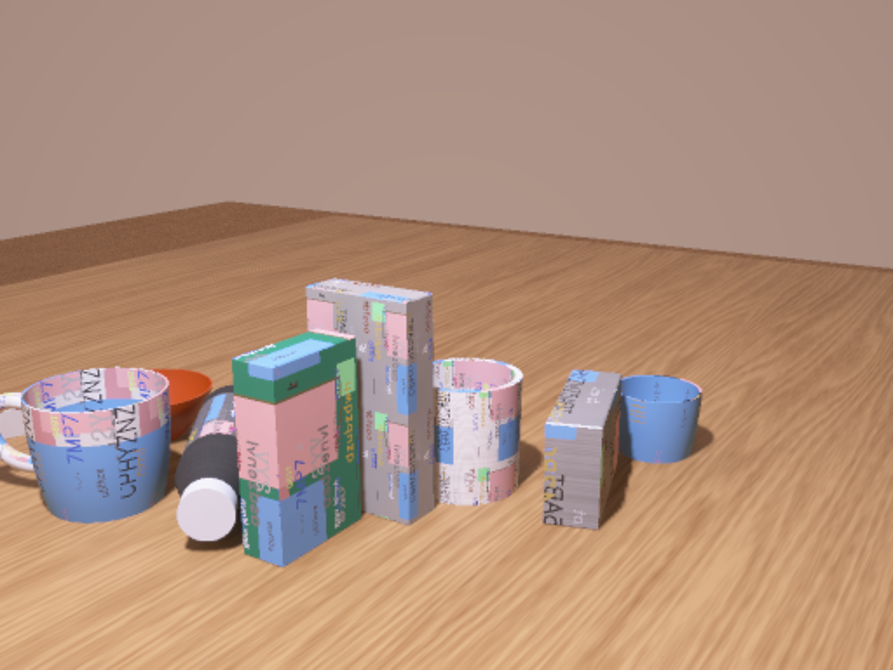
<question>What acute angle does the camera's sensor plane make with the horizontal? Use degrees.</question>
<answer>74 degrees</answer>
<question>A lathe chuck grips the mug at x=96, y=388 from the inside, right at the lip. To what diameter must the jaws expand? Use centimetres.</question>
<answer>7.8 centimetres</answer>
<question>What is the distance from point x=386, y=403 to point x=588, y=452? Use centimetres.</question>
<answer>11.3 centimetres</answer>
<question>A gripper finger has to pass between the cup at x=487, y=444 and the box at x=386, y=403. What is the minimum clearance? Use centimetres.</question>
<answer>0.9 centimetres</answer>
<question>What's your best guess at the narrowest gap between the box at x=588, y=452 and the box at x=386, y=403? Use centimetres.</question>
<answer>6.3 centimetres</answer>
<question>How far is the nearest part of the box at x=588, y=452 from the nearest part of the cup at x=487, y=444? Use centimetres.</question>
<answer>2.2 centimetres</answer>
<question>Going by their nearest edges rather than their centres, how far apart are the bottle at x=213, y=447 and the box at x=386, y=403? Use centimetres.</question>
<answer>3.1 centimetres</answer>
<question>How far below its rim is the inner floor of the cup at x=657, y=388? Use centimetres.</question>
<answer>3.9 centimetres</answer>
